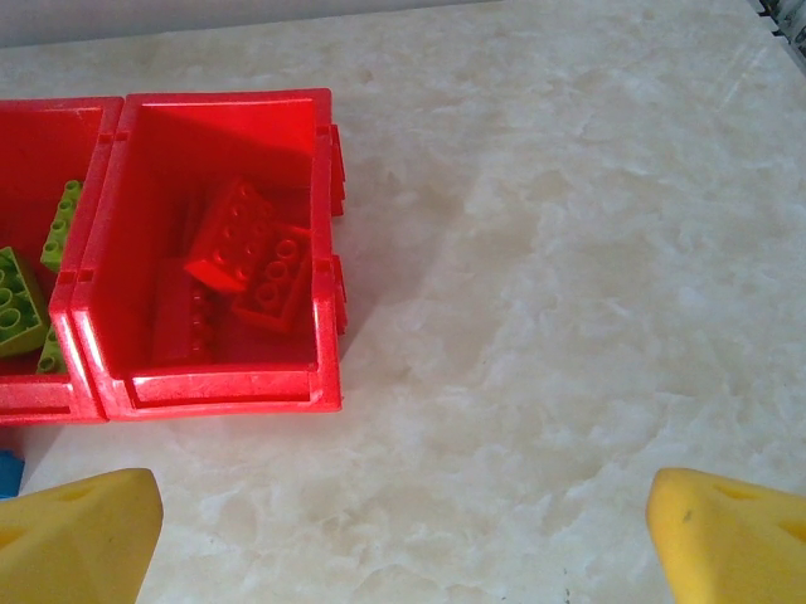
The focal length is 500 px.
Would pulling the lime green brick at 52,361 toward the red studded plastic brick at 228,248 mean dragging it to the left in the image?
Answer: no
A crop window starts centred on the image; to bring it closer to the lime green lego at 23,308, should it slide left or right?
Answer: left
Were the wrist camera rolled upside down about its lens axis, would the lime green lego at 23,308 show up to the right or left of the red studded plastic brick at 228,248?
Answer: right
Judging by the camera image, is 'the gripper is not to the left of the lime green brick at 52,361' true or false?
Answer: true
